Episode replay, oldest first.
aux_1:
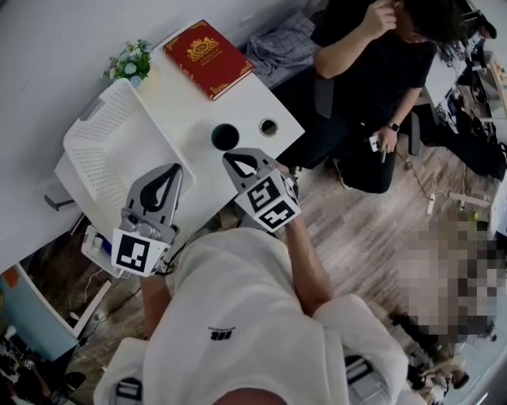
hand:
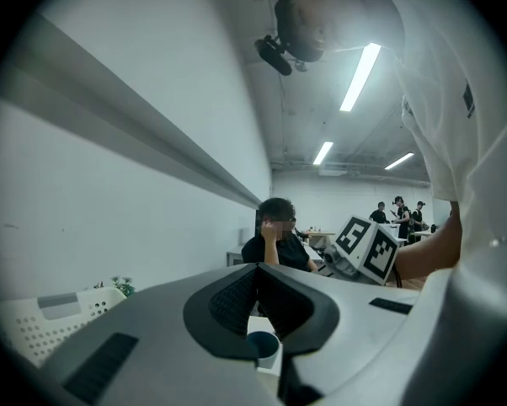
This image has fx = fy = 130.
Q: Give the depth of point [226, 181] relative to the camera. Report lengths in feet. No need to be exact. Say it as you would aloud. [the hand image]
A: Four feet.
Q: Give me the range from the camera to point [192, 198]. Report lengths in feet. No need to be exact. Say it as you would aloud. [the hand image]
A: Three feet.
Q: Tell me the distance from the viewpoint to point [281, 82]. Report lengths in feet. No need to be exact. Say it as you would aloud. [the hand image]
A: Five feet.
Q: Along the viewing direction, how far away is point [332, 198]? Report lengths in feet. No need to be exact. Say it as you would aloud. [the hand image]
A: Fourteen feet.
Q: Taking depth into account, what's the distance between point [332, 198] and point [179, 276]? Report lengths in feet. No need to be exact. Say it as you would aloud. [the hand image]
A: Seventeen feet.
